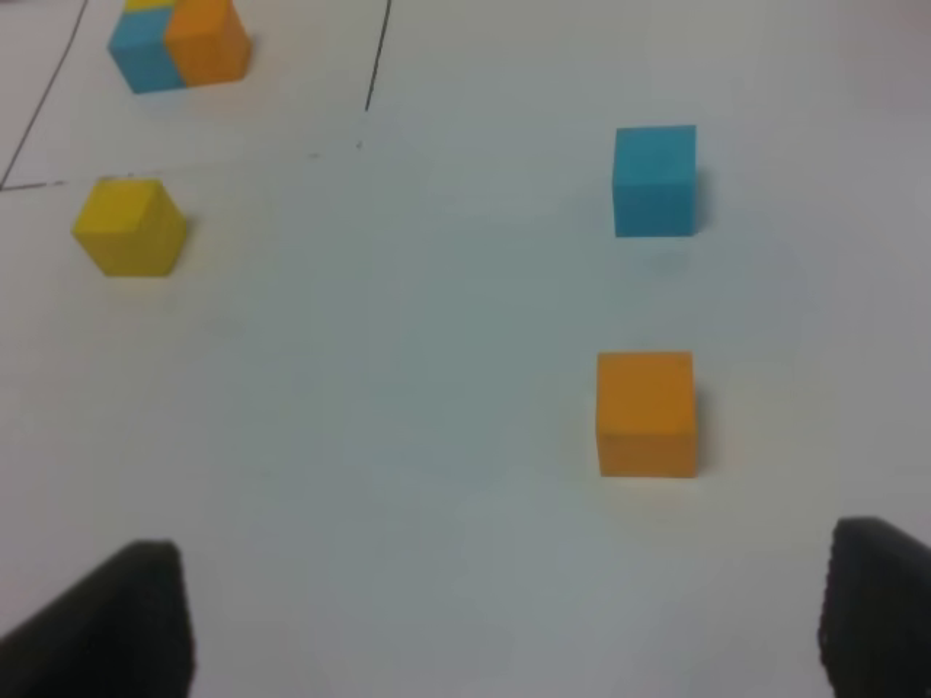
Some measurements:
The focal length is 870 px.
Give your best guess for how wide the loose light blue cube at (655, 179) is.
A) 69 mm
B) 40 mm
C) 120 mm
D) 23 mm
B
What's the camera's distance to the loose yellow cube at (130, 226)?
A) 699 mm
B) 487 mm
B
